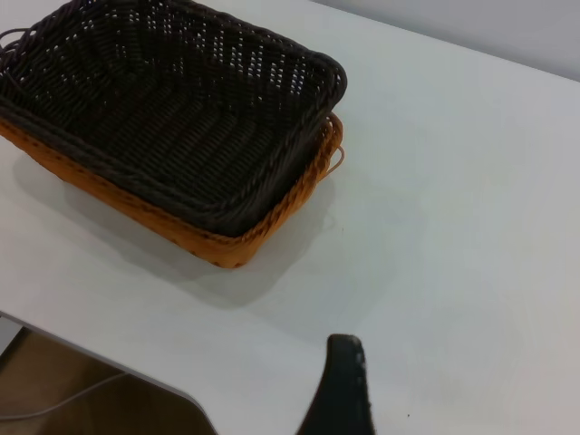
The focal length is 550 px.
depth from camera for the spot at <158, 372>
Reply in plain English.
Close to 48.4 centimetres.
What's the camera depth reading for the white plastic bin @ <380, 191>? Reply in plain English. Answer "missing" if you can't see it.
missing
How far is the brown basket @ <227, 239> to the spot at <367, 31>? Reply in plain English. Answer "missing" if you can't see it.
They're about 45.0 centimetres apart.
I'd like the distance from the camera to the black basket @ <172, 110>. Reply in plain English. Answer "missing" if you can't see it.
64.4 centimetres, roughly.
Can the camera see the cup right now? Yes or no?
No.
